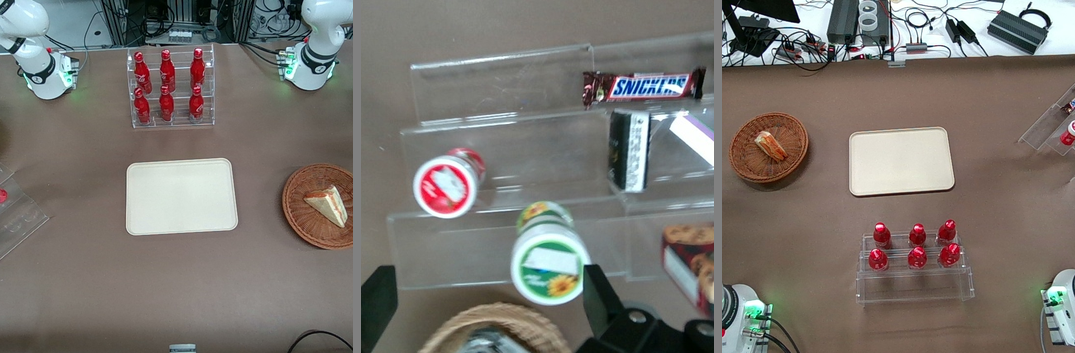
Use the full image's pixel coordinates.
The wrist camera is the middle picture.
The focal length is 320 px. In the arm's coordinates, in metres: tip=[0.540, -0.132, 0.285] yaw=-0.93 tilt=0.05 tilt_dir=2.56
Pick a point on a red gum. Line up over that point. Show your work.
Red gum: at (446, 184)
Spot straight below the gripper: (515, 166)
Offset right in the image ≈ -0.053 m
Offset up in the image ≈ 0.013 m (measured in the arm's xy plane; from this camera angle, the point appears below the landing spot)
Image right, in the arm's axes = (cos(yaw), sin(yaw)) = (cos(-0.93), sin(-0.93)) = (0.598, -0.802)
Image up, in the arm's axes = (-sin(yaw), cos(yaw)) = (0.802, 0.598)
Move = offset right × image right + offset up × image up = -0.053 × (0.598, -0.802) + 0.013 × (0.802, 0.598) = (-0.021, 0.050) m
Goal = tip + move = (0.540, -0.132) + (-0.021, 0.050) = (0.519, -0.082) m
Length of the move = √((-0.021)² + 0.050²) = 0.054 m
Already lined up (within 0.02 m)? 0.054 ≥ 0.02, so no
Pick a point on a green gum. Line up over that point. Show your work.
Green gum: at (548, 261)
Spot straight below the gripper: (515, 166)
Offset right in the image ≈ 0.032 m
Offset up in the image ≈ -0.028 m
Image right, in the arm's axes = (cos(yaw), sin(yaw)) = (cos(-0.93), sin(-0.93)) = (0.598, -0.802)
Image up, in the arm's axes = (-sin(yaw), cos(yaw)) = (0.802, 0.598)
Move = offset right × image right + offset up × image up = 0.032 × (0.598, -0.802) + (-0.028) × (0.802, 0.598) = (-0.003, -0.042) m
Goal = tip + move = (0.540, -0.132) + (-0.003, -0.042) = (0.537, -0.174) m
Length of the move = √((-0.003)² + (-0.042)²) = 0.042 m
Already lined up (within 0.02 m)? 0.042 ≥ 0.02, so no
